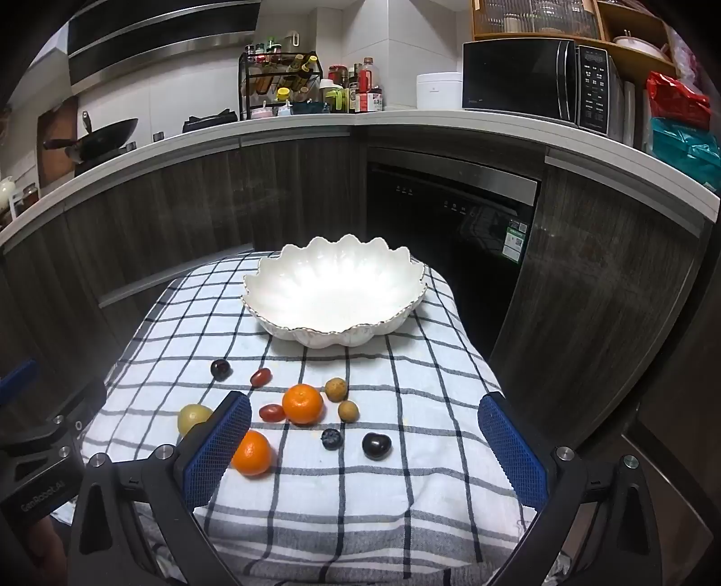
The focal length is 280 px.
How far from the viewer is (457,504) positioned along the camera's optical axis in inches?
7.58

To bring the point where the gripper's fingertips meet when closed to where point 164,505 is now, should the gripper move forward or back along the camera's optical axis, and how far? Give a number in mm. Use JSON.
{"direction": "back", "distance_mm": 88}

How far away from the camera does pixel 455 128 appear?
0.492 m

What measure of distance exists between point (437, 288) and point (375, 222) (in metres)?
0.510

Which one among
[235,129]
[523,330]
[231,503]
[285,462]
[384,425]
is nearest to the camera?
[231,503]

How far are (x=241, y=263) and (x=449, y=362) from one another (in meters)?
0.509

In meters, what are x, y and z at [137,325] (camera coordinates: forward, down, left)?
(0.710, 0.049, 0.768)

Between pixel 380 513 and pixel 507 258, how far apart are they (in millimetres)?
529

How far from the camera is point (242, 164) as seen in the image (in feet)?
2.227

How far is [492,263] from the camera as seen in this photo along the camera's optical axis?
0.572 metres

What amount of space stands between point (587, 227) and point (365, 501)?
1.681 ft

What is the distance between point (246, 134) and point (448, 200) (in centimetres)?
59.7

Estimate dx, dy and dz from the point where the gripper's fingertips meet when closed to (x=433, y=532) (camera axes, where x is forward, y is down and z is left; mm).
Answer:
(43, 149, -58)

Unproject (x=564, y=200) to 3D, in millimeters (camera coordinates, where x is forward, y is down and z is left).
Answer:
(365, -193, -353)

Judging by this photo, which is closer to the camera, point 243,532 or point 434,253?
point 243,532

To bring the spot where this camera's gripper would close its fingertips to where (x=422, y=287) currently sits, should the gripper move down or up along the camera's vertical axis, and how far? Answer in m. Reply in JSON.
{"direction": "up", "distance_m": 0.069}

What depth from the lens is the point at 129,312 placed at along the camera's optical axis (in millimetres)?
672

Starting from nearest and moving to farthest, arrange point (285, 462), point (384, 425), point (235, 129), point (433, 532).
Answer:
point (433, 532), point (285, 462), point (384, 425), point (235, 129)

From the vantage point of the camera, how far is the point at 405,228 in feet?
2.646

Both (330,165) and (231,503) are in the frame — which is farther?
(330,165)

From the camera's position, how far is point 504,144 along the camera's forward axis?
42.6cm

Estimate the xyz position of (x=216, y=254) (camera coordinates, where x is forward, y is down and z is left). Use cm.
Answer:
(78.1, -18.1, 46.6)

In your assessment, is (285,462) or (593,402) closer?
(285,462)

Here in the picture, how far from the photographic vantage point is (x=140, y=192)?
538 millimetres

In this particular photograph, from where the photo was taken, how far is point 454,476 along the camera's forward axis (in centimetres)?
21.7

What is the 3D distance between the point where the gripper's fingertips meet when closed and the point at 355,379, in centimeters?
21.9

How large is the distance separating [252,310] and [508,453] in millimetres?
356
